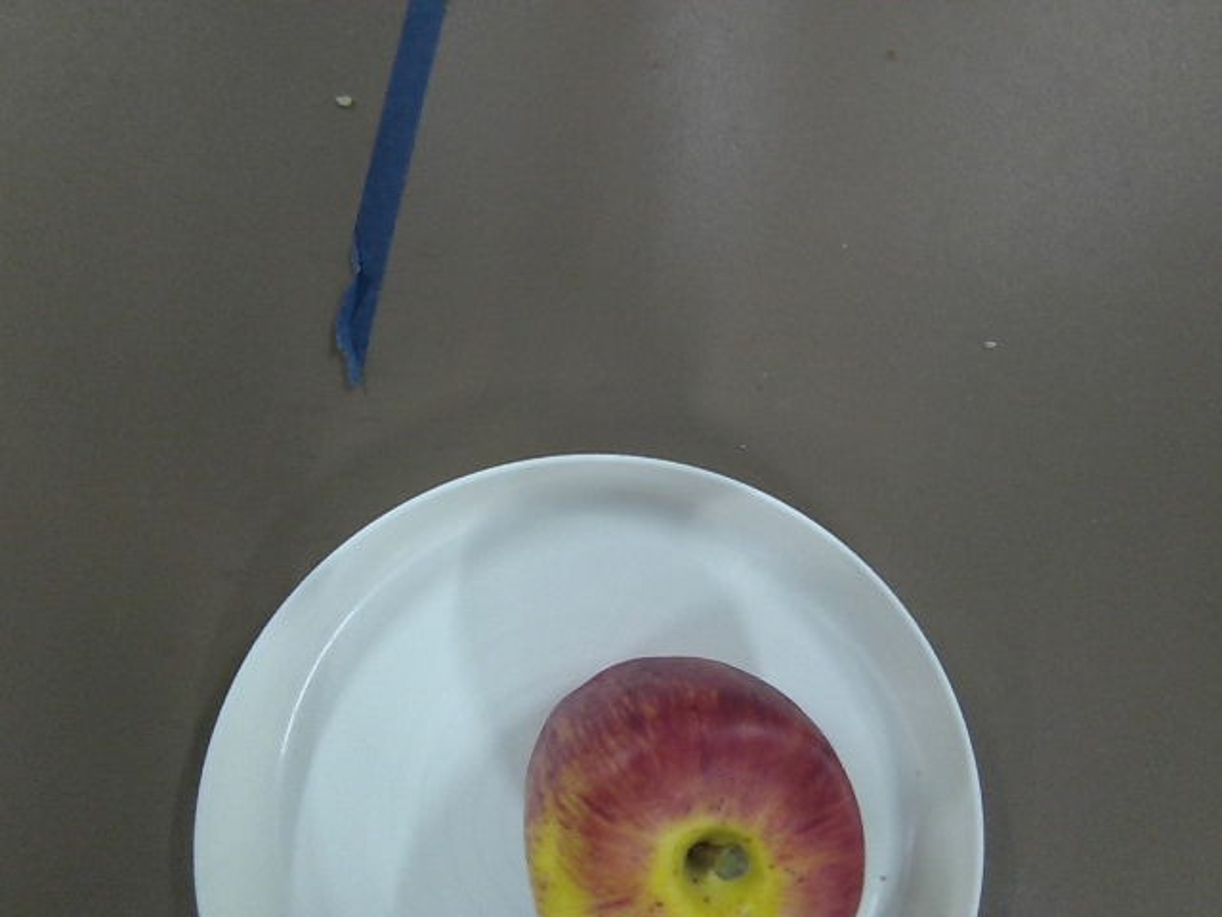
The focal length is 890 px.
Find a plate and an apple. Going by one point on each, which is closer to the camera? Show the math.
Plate: pixel (388, 705), depth ≈ 22.5 cm
Apple: pixel (690, 793), depth ≈ 16.8 cm
Comparison: 16.8 < 22.5
Answer: apple
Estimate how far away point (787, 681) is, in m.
0.227
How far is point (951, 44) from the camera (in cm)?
23.4
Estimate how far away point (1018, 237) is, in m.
0.234
